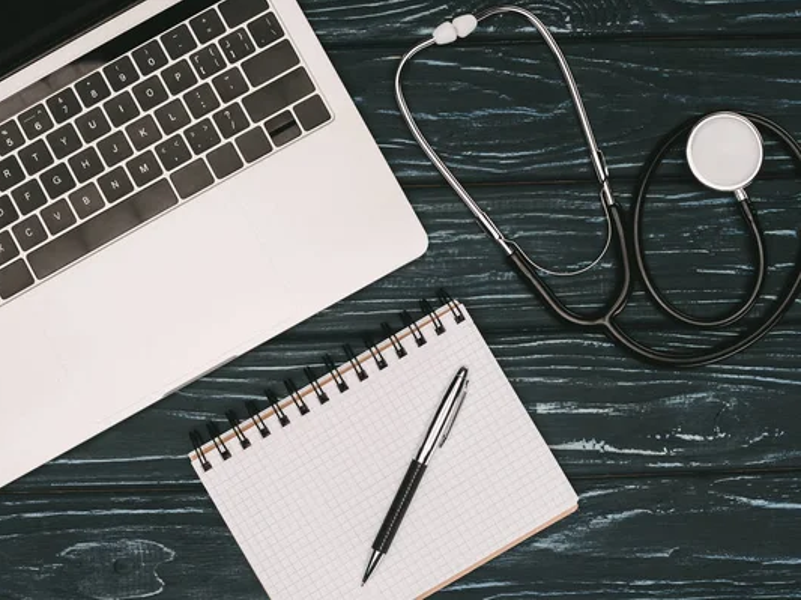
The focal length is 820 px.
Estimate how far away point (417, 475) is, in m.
0.69
